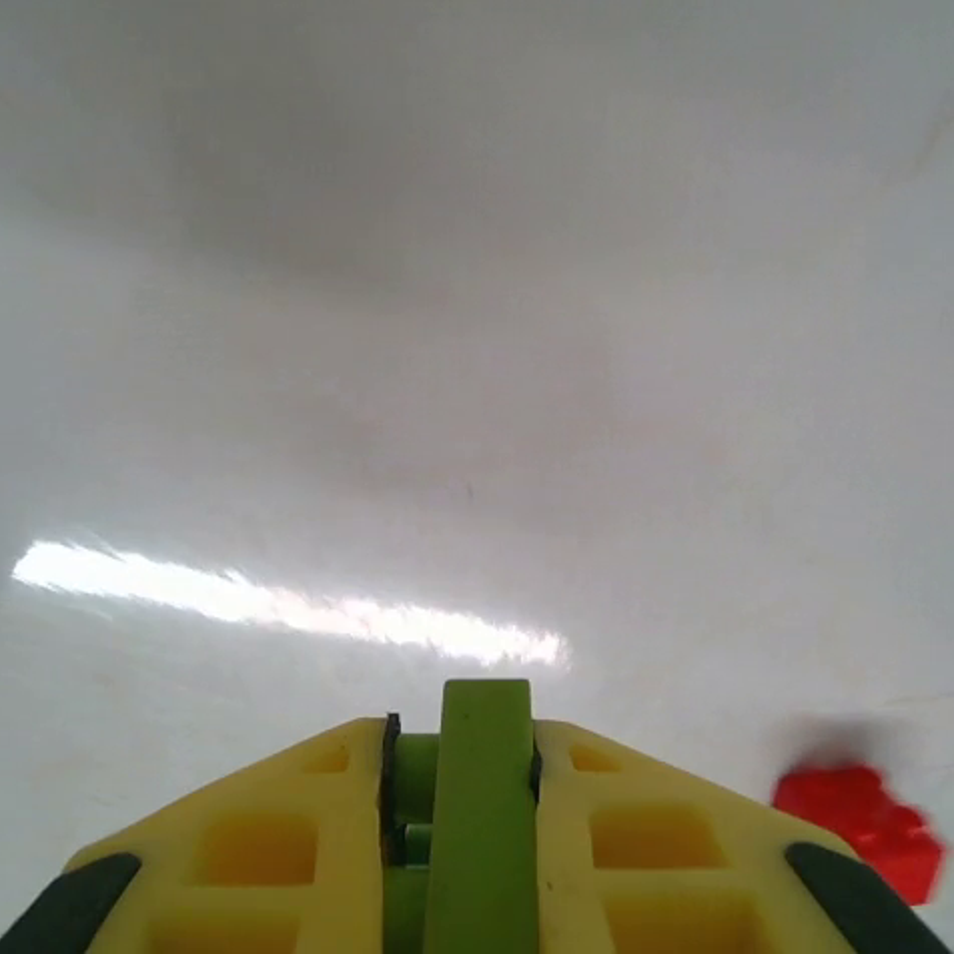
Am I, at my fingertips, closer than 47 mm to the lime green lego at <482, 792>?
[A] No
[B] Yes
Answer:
[B] Yes
